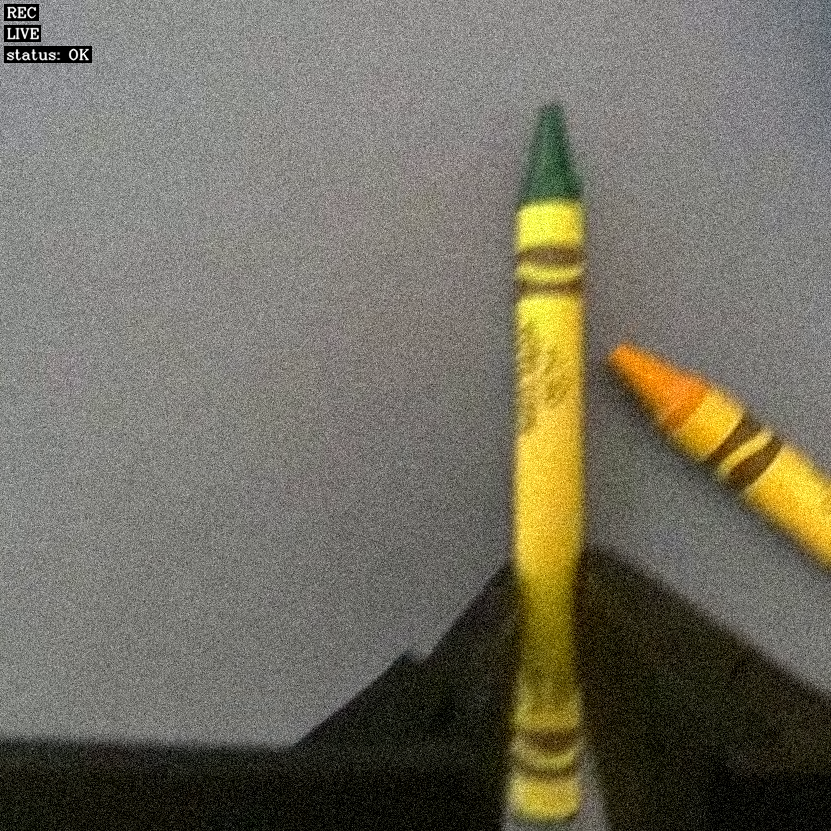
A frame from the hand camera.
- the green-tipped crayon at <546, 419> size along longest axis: 8.9 centimeters.
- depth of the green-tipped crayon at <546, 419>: 9.8 centimeters.
